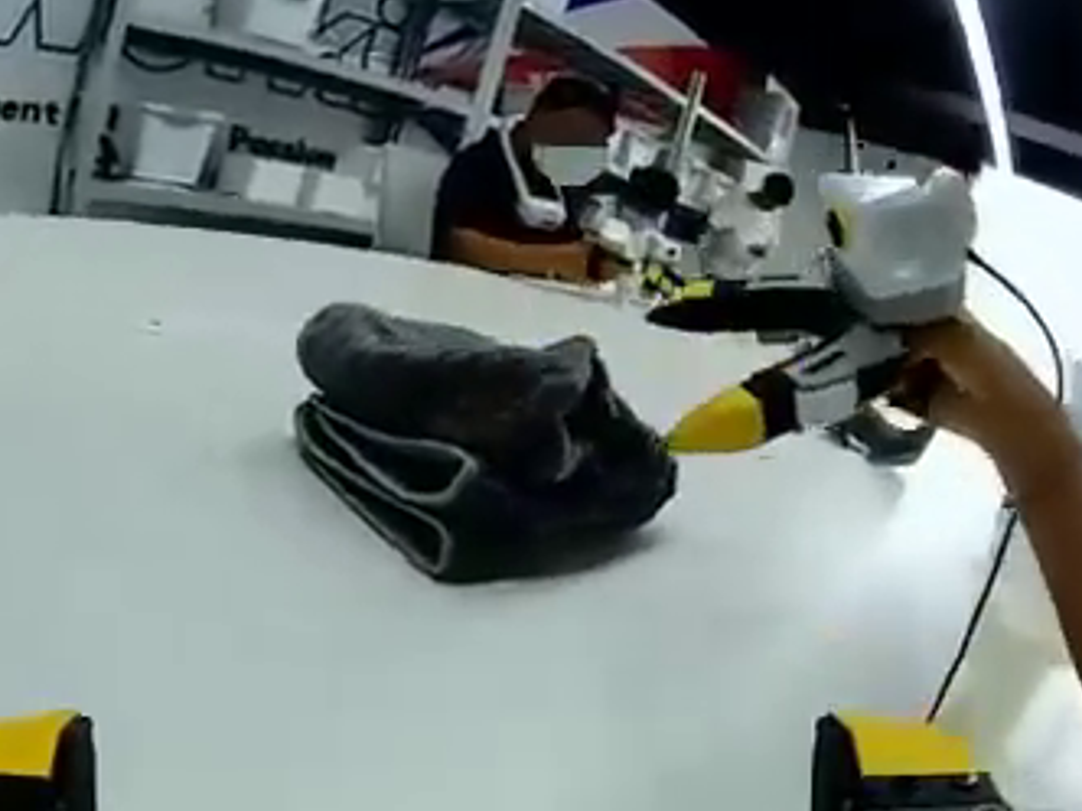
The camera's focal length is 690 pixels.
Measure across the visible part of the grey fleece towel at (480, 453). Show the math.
Real size ~ 22.0 cm
Edge pixels: (298, 426), (672, 482)
Size in pixels = sqrt((672 - 298)**2 + (482 - 426)**2) = 378 px
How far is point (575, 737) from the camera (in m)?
0.232
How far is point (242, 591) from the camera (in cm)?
26.2
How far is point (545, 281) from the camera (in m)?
1.609
